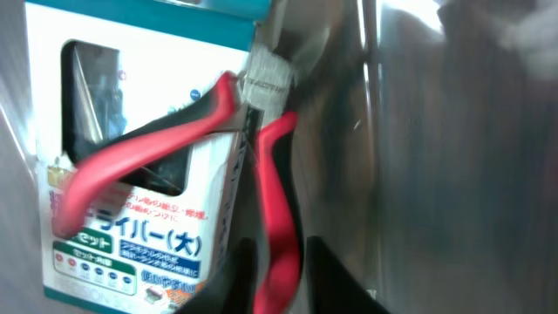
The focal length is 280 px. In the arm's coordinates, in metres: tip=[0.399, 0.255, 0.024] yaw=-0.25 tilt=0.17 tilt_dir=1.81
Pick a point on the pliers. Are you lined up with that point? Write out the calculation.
Pliers: at (166, 135)
Going straight down, the gripper lands at: (283, 207)
Gap right in the picture: about -0.037 m
Gap up in the picture: about 0.040 m
Picture right, in the arm's axes = (cos(yaw), sin(yaw)) = (cos(-0.25), sin(-0.25)) = (0.969, -0.247)
Picture up, in the arm's axes = (-sin(yaw), cos(yaw)) = (0.247, 0.969)
Move = gap right * picture right + gap up * picture up = -0.037 * (0.969, -0.247) + 0.040 * (0.247, 0.969) = (-0.026, 0.048) m
Target = tip + move = (0.399, 0.255) + (-0.026, 0.048) = (0.373, 0.303) m
Distance to move = sqrt((-0.026)^2 + 0.048^2) = 0.055 m
Lined up (within 0.02 m)? 0.055 >= 0.02, so no
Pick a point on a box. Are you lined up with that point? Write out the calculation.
Box: at (131, 57)
Going straight down, the gripper lands at: (283, 207)
Gap right in the picture: about -0.049 m
Gap up in the picture: about 0.065 m
Picture right, in the arm's axes = (cos(yaw), sin(yaw)) = (cos(-0.25), sin(-0.25)) = (0.969, -0.247)
Picture up, in the arm's axes = (-sin(yaw), cos(yaw)) = (0.247, 0.969)
Move = gap right * picture right + gap up * picture up = -0.049 * (0.969, -0.247) + 0.065 * (0.247, 0.969) = (-0.031, 0.075) m
Target = tip + move = (0.399, 0.255) + (-0.031, 0.075) = (0.368, 0.330) m
Distance to move = sqrt((-0.031)^2 + 0.075^2) = 0.081 m
Lined up (within 0.02 m)? 0.081 >= 0.02, so no
